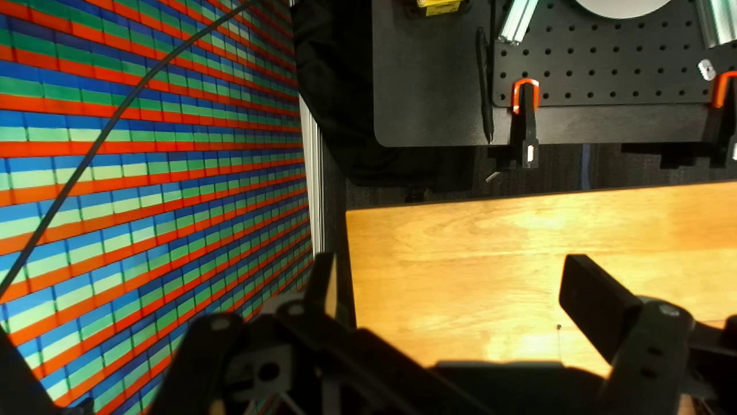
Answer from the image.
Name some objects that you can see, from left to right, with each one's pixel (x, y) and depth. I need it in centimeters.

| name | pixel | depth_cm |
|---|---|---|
| black cloth | [333, 38] | 111.6 |
| orange and black clamp | [525, 95] | 50.0 |
| black perforated board | [577, 56] | 49.8 |

